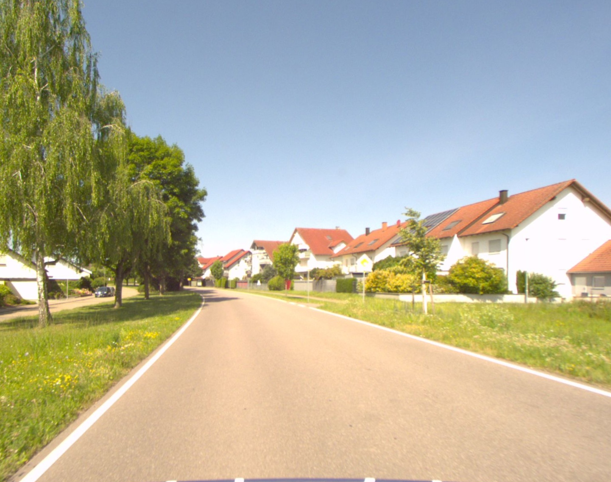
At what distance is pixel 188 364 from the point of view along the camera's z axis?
746cm

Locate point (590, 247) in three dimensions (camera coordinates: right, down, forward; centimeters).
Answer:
(2475, 94, 3974)

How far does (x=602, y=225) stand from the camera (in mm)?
40324

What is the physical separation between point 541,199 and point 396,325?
104 feet

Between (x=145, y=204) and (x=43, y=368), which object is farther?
(x=145, y=204)

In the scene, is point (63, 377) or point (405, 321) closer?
point (63, 377)

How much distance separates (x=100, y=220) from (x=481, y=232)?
34559mm

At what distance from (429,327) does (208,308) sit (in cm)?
1445

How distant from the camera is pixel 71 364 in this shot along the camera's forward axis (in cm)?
700

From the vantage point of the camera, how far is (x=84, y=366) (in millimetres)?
6803

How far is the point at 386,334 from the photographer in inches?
464

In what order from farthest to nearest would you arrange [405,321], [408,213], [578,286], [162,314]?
1. [578,286]
2. [162,314]
3. [408,213]
4. [405,321]

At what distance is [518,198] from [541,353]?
3844cm

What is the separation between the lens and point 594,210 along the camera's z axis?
40.2 m

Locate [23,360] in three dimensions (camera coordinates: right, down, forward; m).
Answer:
(-6.00, 2.50, 7.08)

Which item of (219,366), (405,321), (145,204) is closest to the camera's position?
(219,366)

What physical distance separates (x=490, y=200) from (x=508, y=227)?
986 cm

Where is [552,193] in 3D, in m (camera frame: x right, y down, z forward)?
(20.91, -3.81, 38.85)

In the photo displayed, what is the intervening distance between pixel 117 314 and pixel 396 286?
843 inches

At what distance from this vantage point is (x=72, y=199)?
1440 cm

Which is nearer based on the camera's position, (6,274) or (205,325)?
(205,325)

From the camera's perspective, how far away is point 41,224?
1351 centimetres

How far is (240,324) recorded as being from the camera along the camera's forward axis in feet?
47.8
